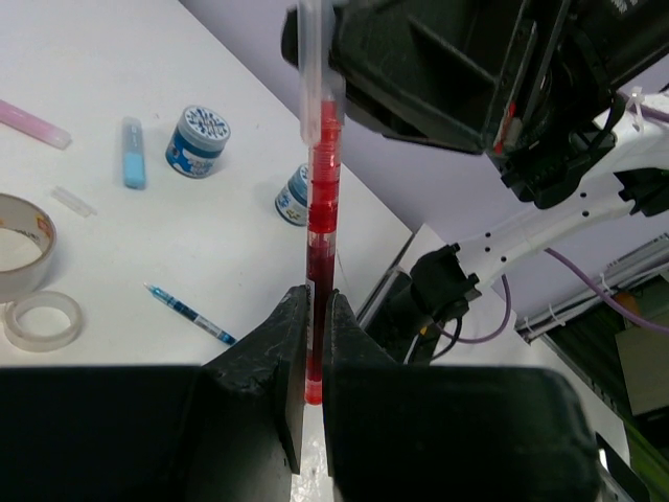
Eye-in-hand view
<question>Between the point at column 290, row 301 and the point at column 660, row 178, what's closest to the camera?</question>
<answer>the point at column 290, row 301</answer>
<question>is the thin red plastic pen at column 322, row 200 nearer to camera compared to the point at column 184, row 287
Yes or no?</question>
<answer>yes</answer>
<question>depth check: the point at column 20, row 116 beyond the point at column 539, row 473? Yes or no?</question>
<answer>yes</answer>
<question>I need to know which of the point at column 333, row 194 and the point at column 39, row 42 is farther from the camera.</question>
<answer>the point at column 39, row 42</answer>
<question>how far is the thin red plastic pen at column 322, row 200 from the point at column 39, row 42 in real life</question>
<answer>616 millimeters</answer>
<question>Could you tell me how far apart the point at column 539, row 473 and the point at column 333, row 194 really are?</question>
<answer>102 millimeters</answer>
